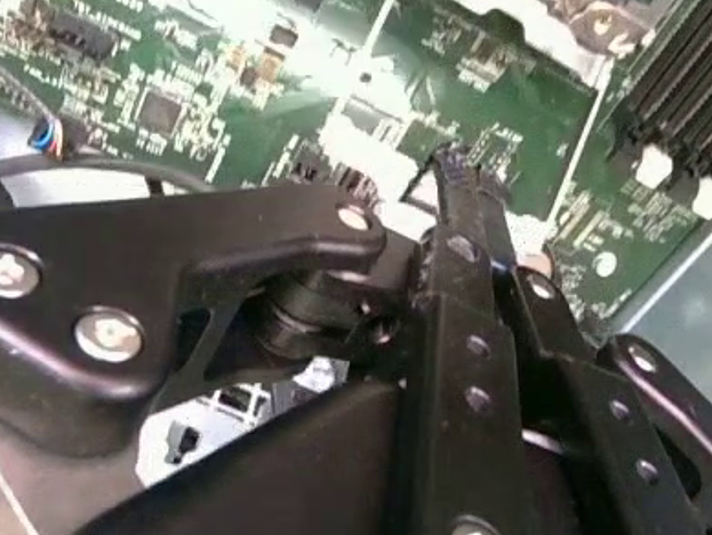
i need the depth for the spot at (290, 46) 0.202 meters.
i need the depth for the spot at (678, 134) 0.201 meters.
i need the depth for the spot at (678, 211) 0.221 meters.
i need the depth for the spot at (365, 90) 0.208 meters.
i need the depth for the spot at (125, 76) 0.213 meters.
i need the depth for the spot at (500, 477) 0.072 meters.
